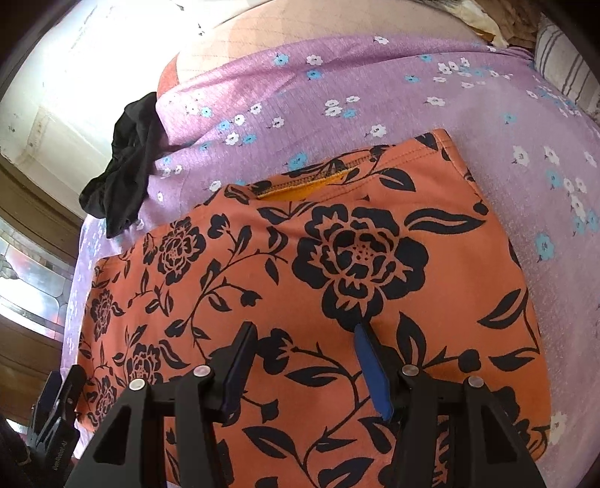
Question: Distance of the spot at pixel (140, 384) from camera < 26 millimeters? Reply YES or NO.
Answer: NO.

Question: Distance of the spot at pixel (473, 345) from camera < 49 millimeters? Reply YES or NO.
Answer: NO.

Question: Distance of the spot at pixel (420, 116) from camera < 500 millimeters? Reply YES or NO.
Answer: YES.

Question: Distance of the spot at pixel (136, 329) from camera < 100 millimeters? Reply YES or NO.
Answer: NO.

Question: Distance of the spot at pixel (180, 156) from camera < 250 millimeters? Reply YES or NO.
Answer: NO.

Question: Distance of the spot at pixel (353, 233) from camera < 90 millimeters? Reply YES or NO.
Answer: NO.

